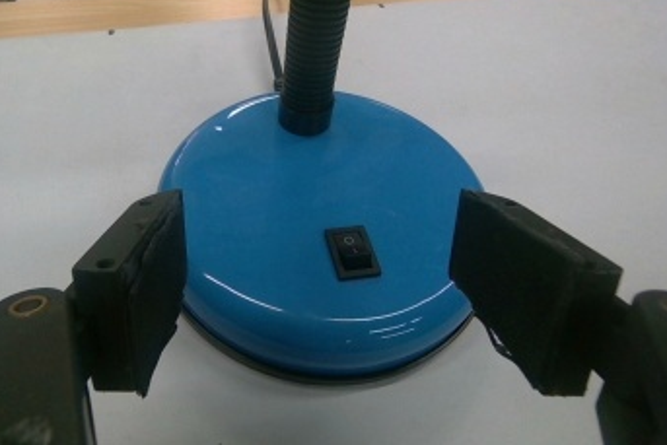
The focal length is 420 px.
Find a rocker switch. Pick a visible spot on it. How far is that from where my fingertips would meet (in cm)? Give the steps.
Where the fingertips would meet: pixel (314, 219), depth ≈ 11.2 cm
Rocker switch: pixel (352, 251), depth ≈ 14.6 cm
Ahead = object depth - fingertip depth = 14.6 - 11.2 = 3.4 cm
Right of the fingertips ≈ 1.7 cm
Down from the fingertips ≈ 1.2 cm
Total distance = √(ahead² + right² + down²) = √(3.4² + 1.7² + 1.2²) = 4.0 cm
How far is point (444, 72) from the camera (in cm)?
27.0
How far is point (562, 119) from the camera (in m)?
0.245
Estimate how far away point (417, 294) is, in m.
0.142
